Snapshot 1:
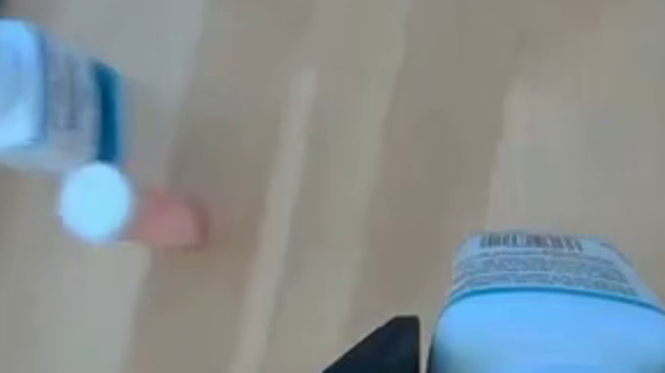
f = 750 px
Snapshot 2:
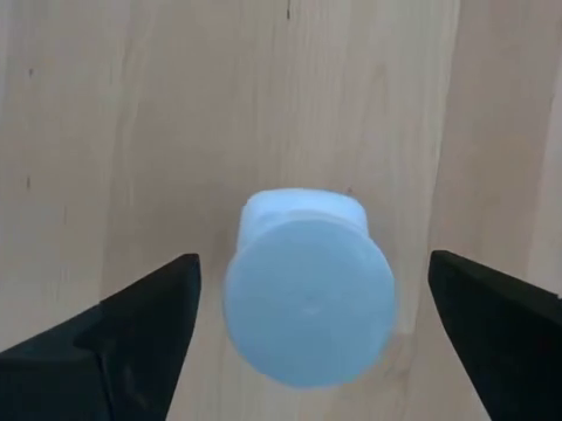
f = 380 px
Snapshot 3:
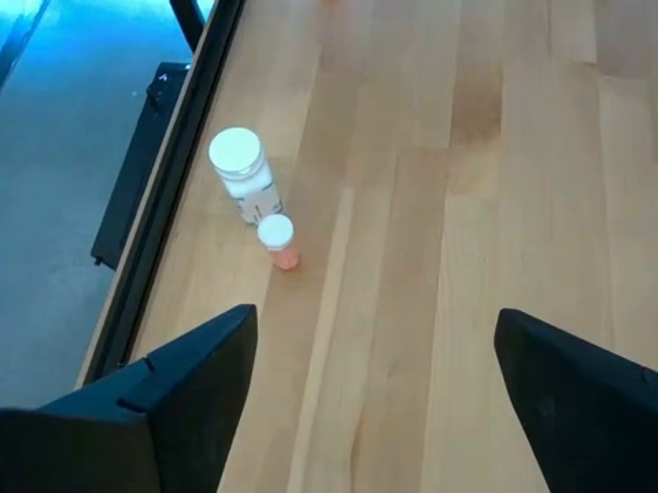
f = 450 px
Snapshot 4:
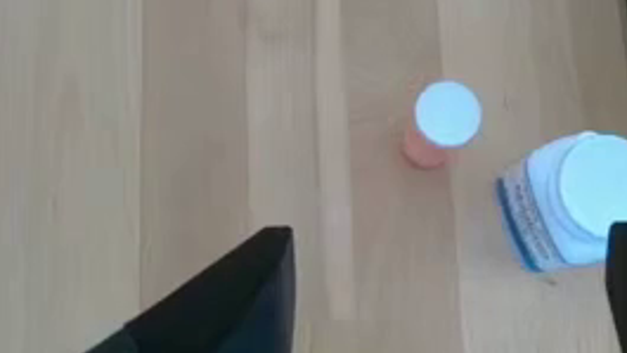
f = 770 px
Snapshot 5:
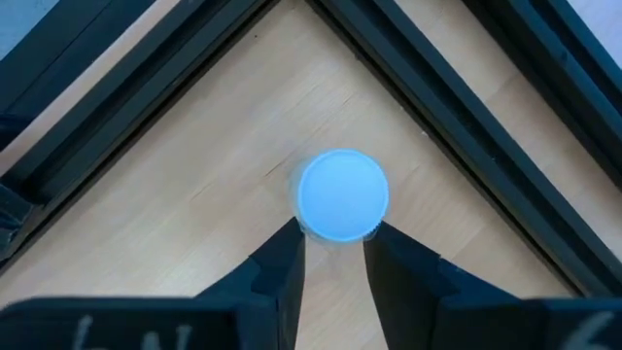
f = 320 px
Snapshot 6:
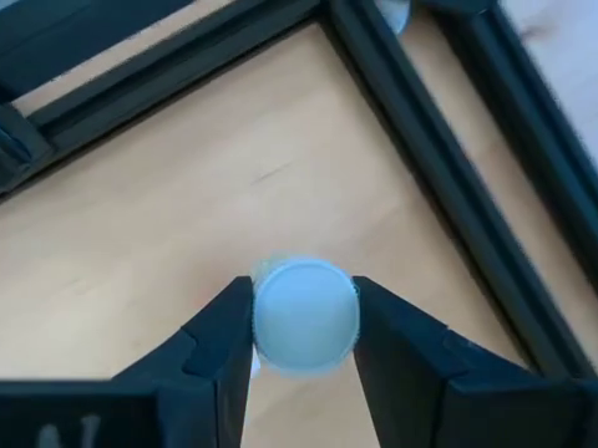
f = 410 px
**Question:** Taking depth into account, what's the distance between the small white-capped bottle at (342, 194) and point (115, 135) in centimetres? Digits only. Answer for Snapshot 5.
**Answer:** 9.7

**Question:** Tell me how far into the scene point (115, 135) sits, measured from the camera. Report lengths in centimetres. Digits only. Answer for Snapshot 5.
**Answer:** 12.3

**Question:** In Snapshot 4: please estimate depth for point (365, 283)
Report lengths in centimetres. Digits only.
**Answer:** 34.9

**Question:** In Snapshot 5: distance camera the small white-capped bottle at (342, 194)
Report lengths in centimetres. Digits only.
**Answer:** 8.4

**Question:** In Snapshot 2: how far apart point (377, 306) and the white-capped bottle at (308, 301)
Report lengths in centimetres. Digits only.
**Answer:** 1.5

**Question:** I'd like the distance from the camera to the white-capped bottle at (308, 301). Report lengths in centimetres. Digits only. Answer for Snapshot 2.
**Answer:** 8.3

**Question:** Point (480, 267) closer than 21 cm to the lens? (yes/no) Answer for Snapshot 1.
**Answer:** Yes

